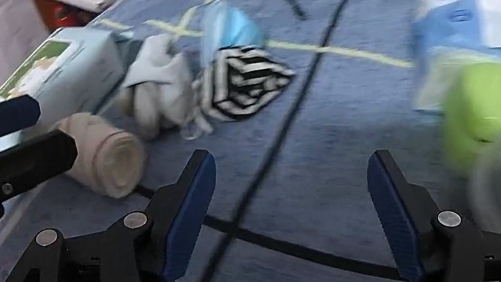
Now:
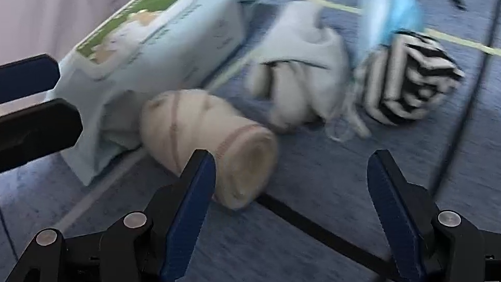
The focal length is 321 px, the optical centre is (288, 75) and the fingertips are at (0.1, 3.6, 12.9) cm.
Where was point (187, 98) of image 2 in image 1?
[75, 119]
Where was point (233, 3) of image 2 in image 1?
[110, 43]
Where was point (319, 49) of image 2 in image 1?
[163, 70]
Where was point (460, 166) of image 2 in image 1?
[289, 145]
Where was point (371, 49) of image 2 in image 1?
[207, 64]
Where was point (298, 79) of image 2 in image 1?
[151, 95]
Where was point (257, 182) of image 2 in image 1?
[132, 176]
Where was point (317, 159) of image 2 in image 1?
[175, 154]
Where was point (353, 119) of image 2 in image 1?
[199, 120]
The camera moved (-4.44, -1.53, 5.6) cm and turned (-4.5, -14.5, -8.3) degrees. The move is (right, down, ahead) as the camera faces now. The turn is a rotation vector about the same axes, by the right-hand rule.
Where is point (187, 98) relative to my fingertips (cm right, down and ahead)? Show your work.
Same point in image 1: (75, 119)
Lens distortion: large, but it mostly cancels out here
Without the rotation = (75, 119) rotated by (4.5, 14.5, 8.3) degrees = (176, 68)
Disparity in y = 68 - 98 = -30 px
Pixels from centre = 68 - 75 = -7 px
Depth = (focal length * move down - pixels from centre * move ahead) / disparity = (321 * (-1.53) - (-7) * 5.6) / (-30) = (-491.13 - (-39.2)) / (-30) = -451.93 / (-30) = 15.1 cm
Right of the camera ≈ -4.9 cm
Down from the camera ≈ 1.1 cm
Offset = (right, down, depth) - fingertips = (-4.9, 1.1, 15.1) - (0.1, 3.6, 12.9) = (-5.0, -2.5, 2.2) cm
Between the fingers? no
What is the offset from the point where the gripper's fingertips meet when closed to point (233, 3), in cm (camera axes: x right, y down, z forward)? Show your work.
Same point in image 1: (110, 43)
Lens distortion: too large to triangulate
Estimated depth ≈ 22.5 cm
Right of the camera ≈ -3.9 cm
Down from the camera ≈ -5.2 cm
Offset = (right, down, depth) - fingertips = (-3.9, -5.2, 22.5) - (0.1, 3.6, 12.9) = (-4.0, -8.8, 9.6) cm
Between the fingers? no
